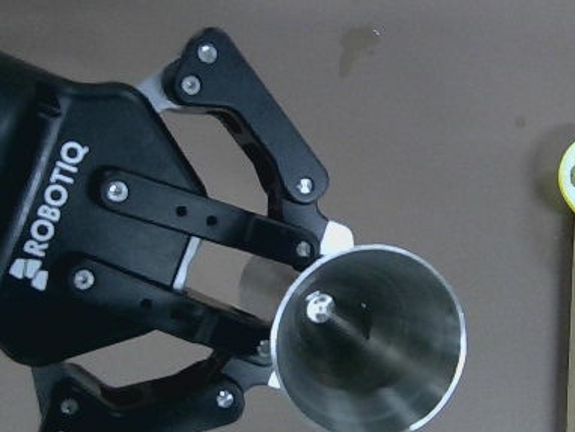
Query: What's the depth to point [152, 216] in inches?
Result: From where the picture was taken, point [152, 216] is about 7.7 inches away.
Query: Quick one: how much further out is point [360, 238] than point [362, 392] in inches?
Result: In this image, point [360, 238] is behind point [362, 392] by roughly 8.2 inches.
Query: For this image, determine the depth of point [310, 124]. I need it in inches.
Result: From the viewpoint of this photo, point [310, 124] is 16.4 inches away.
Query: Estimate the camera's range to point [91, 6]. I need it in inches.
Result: The range from the camera to point [91, 6] is 16.7 inches.
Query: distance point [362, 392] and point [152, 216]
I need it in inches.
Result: In the real scene, point [362, 392] and point [152, 216] are separated by 3.0 inches, point to point.
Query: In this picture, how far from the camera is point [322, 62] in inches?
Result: In camera coordinates, point [322, 62] has a depth of 16.7 inches.
